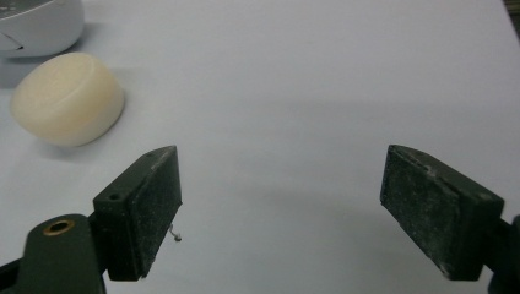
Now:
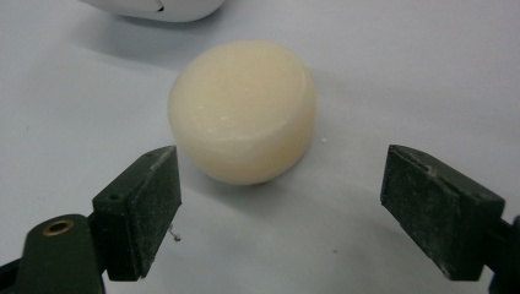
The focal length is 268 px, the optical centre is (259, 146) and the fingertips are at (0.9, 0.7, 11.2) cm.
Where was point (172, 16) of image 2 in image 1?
[36, 51]
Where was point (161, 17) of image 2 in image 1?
[27, 54]
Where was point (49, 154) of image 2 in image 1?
out of view
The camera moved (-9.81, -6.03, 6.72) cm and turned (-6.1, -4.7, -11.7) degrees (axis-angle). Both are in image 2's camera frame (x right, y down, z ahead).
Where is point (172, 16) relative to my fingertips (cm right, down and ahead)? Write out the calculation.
In image 1: (36, 51)
Lens distortion: small
Without the rotation = (36, 51) rotated by (6.1, 4.7, 11.7) degrees = (86, -17)
Shift in x = 86 − 172 = -86 px
Pixels from centre = 86 − 259 = -173 px
Depth = (focal length × move right − pixels from centre × move ahead) ÷ shift = (268 × (-9.81) − (-173) × 6.72) ÷ (-86) = (-2629.08 − (-1162.56)) ÷ (-86) = -1466.52 ÷ (-86) = 17.1 cm
Right of the camera = (x − centre x) × depth ÷ focal length = (172 − 259) × 17.1 ÷ 268 = -5.6 cm
Down from the camera = (y − centre y) × depth ÷ focal length = (16 − 146) × 17.1 ÷ 268 = -8.3 cm
From the fingertips = (right, down, depth) − fingertips = (-5.6, -8.3, 17.1) − (0.9, 0.7, 11.2) = (-6.5, -9.0, 5.9) cm
If I closed now, would that point be between the fingertips? no
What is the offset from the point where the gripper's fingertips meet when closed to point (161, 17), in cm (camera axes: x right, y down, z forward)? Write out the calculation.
In image 1: (27, 54)
Lens distortion: small
Without the rotation = (27, 54) rotated by (6.1, 4.7, 11.7) degrees = (78, -15)
Shift in x = 78 − 161 = -83 px
Pixels from centre = 78 − 259 = -181 px
Depth = (focal length × move right − pixels from centre × move ahead) ÷ shift = (268 × (-9.81) − (-181) × 6.72) ÷ (-83) = (-2629.08 − (-1216.32)) ÷ (-83) = -1412.76 ÷ (-83) = 17.0 cm
Right of the camera = (x − centre x) × depth ÷ focal length = (161 − 259) × 17.0 ÷ 268 = -6.2 cm
Down from the camera = (y − centre y) × depth ÷ focal length = (17 − 146) × 17.0 ÷ 268 = -8.2 cm
From the fingertips = (right, down, depth) − fingertips = (-6.2, -8.2, 17.0) − (0.9, 0.7, 11.2) = (-7.1, -8.9, 5.8) cm
If I closed now, would that point be between the fingertips? no
